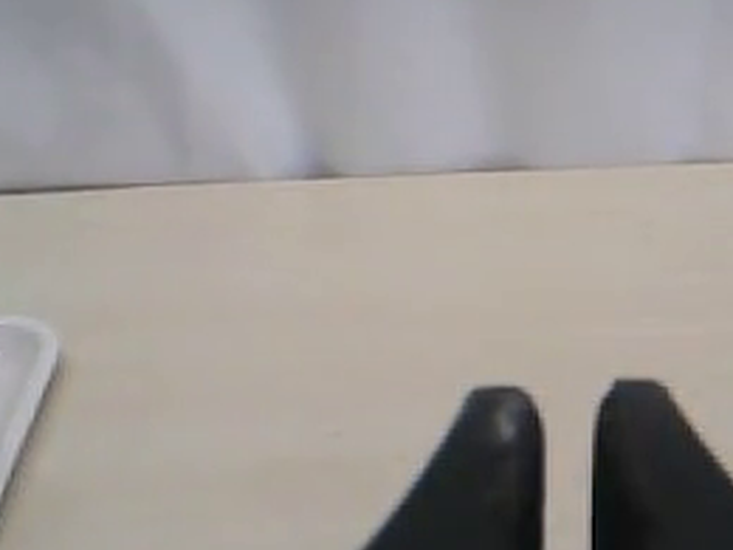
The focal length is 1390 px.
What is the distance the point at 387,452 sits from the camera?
50.9 centimetres

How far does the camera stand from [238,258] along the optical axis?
65.4cm

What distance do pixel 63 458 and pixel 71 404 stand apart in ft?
0.117

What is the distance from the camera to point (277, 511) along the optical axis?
19.03 inches

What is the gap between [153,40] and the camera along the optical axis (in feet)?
2.279

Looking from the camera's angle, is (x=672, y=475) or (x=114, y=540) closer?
(x=672, y=475)

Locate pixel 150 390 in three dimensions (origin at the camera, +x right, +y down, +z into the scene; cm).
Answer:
(-8.2, 4.4, 55.7)

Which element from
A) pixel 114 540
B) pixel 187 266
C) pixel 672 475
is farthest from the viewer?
pixel 187 266

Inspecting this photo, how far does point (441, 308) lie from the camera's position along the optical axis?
0.598 m

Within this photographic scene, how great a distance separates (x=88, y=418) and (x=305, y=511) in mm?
108

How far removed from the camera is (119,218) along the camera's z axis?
70.0 cm

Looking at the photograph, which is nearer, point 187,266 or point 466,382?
point 466,382

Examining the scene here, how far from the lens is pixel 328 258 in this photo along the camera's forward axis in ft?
2.116

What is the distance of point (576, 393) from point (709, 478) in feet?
1.439

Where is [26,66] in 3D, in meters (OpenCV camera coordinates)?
(-0.166, -0.104, 0.705)

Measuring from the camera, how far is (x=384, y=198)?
0.700 meters

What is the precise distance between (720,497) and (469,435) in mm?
20

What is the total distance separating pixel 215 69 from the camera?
0.700 metres

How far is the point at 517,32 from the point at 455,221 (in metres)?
0.101

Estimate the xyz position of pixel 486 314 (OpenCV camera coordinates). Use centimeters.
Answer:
(5.1, 1.7, 59.0)

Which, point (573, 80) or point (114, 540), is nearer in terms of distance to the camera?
point (114, 540)

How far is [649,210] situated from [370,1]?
17.1 centimetres

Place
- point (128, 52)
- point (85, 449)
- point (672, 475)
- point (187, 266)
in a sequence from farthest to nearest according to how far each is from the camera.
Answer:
point (128, 52) → point (187, 266) → point (85, 449) → point (672, 475)
